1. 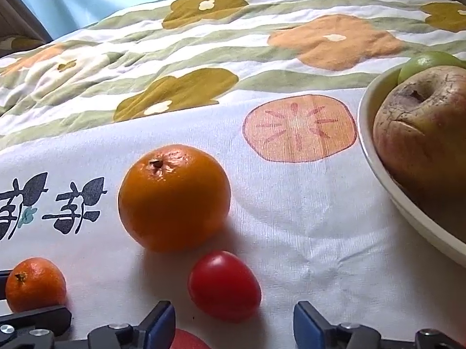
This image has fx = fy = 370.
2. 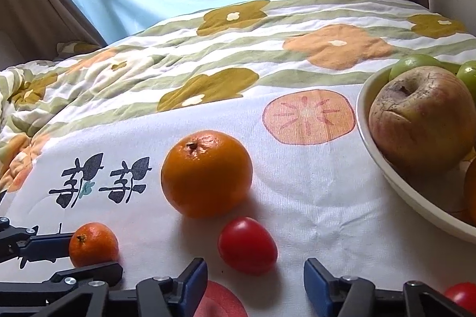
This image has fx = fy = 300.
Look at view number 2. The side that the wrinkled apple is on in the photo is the right.
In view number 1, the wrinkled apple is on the right.
